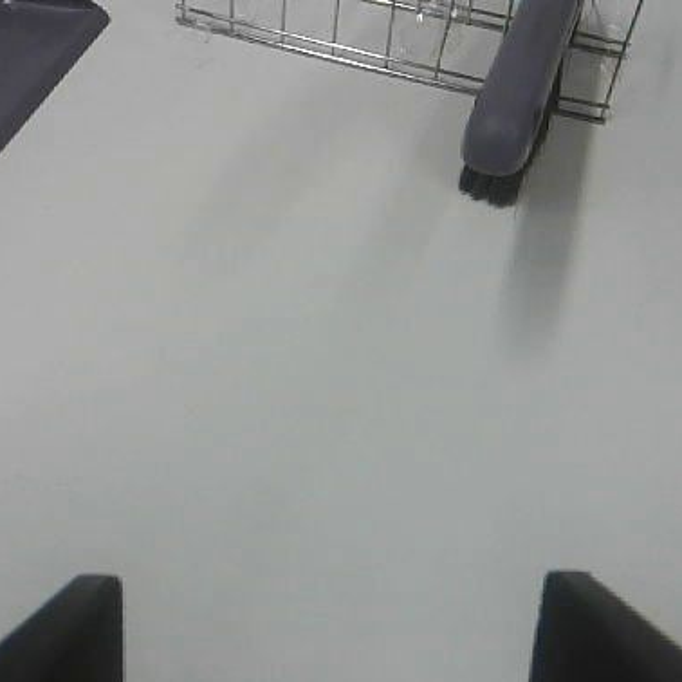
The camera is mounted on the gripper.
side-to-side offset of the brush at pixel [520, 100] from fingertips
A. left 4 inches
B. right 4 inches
B
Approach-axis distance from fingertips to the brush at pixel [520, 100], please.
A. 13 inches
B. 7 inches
A
